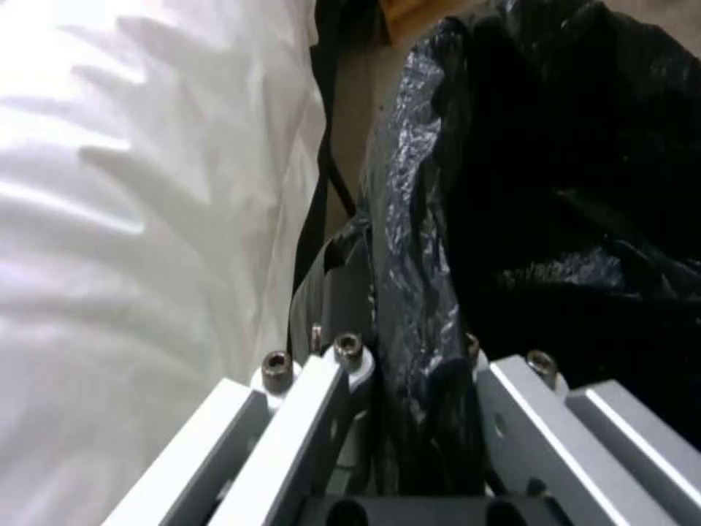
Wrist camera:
Of the spot at pixel <72, 380> and the spot at pixel <404, 273>, the one nearer the lens is the spot at pixel <404, 273>.
The direct distance between the spot at pixel <404, 273> and the spot at pixel <72, 380> works out to 162 millimetres.
The camera is separated from the spot at pixel <100, 147> by 204 millimetres.
The spot at pixel <40, 201> lies at roughly 174 millimetres from the camera.
